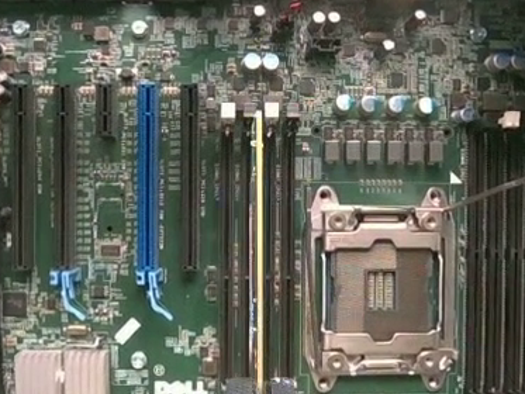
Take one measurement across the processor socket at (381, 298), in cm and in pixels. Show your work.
Real span ≈ 8.4 cm
Opposite edges: (381, 207), (381, 375)
Span in the image = 375 - 207 = 168 px
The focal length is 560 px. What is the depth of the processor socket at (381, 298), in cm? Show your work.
Depth = focal length · real span / span in the image = 560 · 8.4 / 168 = 28.0 cm
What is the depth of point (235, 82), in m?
0.28
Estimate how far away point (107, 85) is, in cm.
26.6
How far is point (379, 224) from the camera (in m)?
0.28
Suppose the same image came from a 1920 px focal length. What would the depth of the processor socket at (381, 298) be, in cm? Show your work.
Depth = focal length · real span / span in the image = 1920 · 8.4 / 168 = 96.0 cm
